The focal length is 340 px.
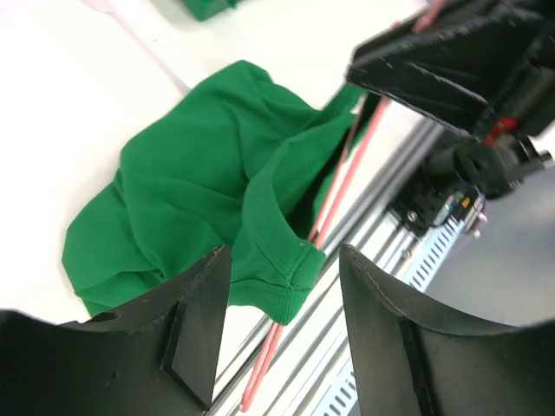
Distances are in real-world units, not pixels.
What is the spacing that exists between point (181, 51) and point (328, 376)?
1.381ft

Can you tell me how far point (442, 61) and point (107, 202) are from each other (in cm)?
30.0

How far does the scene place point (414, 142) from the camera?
51.9cm

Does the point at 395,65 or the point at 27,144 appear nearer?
the point at 395,65

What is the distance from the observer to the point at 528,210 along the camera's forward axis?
57.1 cm

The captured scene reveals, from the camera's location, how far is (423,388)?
0.06 meters

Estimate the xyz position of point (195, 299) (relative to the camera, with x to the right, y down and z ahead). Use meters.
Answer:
(-0.023, 0.024, 0.091)

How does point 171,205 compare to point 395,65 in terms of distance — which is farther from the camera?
point 171,205

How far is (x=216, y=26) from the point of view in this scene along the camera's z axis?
0.44 m

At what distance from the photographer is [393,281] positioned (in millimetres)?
100

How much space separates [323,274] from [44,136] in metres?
0.34

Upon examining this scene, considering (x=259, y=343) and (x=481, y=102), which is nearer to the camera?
(x=481, y=102)

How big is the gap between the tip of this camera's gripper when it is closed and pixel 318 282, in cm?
28.4

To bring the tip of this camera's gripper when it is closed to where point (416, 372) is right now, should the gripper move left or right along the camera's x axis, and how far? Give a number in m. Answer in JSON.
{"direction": "right", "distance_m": 0.023}

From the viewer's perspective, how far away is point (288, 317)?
8.24 inches

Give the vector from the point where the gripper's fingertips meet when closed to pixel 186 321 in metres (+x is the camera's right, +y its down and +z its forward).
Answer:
(-0.025, 0.009, -0.065)

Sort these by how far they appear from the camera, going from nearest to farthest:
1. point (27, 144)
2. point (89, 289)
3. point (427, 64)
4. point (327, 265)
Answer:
1. point (427, 64)
2. point (89, 289)
3. point (27, 144)
4. point (327, 265)

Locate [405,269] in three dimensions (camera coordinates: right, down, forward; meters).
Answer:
(0.169, 0.083, 0.464)

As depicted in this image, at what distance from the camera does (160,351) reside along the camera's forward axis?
0.223ft

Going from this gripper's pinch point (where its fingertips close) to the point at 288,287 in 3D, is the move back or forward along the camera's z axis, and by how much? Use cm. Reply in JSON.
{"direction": "forward", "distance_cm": 5.5}

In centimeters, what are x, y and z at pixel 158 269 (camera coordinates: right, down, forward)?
(-12.0, 6.0, 32.8)

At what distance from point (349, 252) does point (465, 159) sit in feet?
1.14

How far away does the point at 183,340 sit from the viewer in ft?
0.27

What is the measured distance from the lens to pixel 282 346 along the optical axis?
1.272ft

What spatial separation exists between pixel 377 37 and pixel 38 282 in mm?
357

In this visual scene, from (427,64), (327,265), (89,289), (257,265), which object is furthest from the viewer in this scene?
(327,265)
